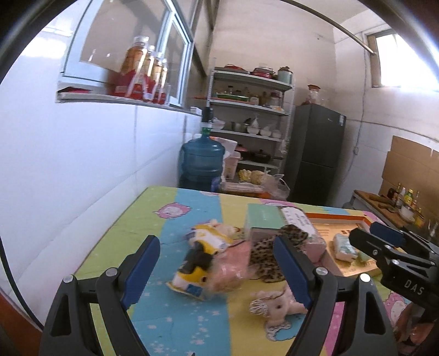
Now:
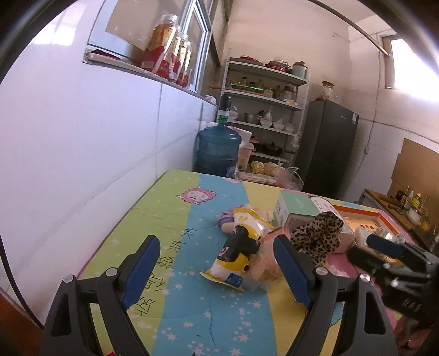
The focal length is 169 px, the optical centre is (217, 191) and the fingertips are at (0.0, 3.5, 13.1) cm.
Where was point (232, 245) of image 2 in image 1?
[190, 259]
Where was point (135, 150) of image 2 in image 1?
[114, 171]
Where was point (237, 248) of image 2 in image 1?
[194, 262]
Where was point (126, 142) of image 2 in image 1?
[104, 165]
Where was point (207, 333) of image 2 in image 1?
[167, 335]
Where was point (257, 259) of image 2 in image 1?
[212, 272]
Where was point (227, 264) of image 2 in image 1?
[186, 276]
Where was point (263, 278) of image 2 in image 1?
[215, 290]
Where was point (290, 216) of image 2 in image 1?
[253, 230]
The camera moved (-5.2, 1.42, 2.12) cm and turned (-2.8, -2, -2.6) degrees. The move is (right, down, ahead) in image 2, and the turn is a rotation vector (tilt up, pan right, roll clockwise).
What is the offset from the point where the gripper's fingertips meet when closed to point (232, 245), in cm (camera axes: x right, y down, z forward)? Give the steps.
In image 1: (190, 259)
Lens distortion: too large to triangulate
Depth ≈ 20.0 cm
Right of the camera ≈ 1.8 cm
Down from the camera ≈ 6.7 cm
Offset = (right, down, depth) - fingertips = (1.8, 6.7, 20.0) - (0.0, 3.5, 13.1) = (1.8, 3.2, 6.9) cm
Between the fingers? no
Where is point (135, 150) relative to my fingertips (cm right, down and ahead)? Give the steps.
In image 1: (114, 171)
Lens distortion: too large to triangulate
Depth ≈ 30.4 cm
Right of the camera ≈ -16.6 cm
Down from the camera ≈ -8.2 cm
Offset = (right, down, depth) - fingertips = (-16.6, -8.2, 30.4) - (0.0, 3.5, 13.1) = (-16.6, -11.7, 17.3) cm
Between the fingers? no
